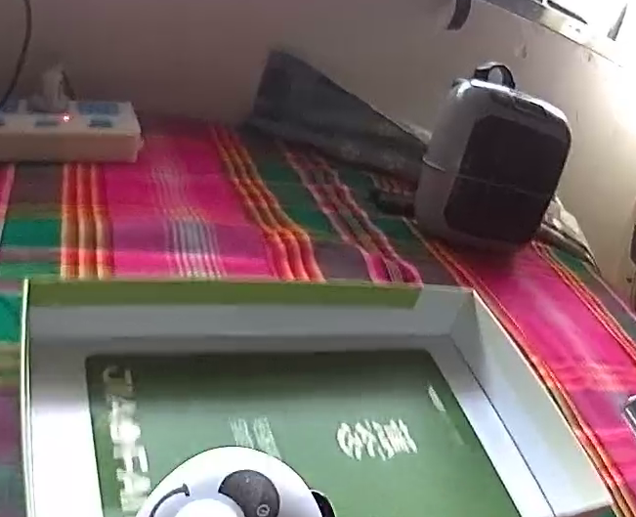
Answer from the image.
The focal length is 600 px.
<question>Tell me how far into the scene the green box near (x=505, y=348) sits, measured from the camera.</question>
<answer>About 31.4 cm.</answer>
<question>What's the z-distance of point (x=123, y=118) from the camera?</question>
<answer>Roughly 45.5 cm from the viewpoint.</answer>
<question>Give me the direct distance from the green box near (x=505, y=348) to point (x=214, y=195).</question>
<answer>I'd say 23.4 cm.</answer>
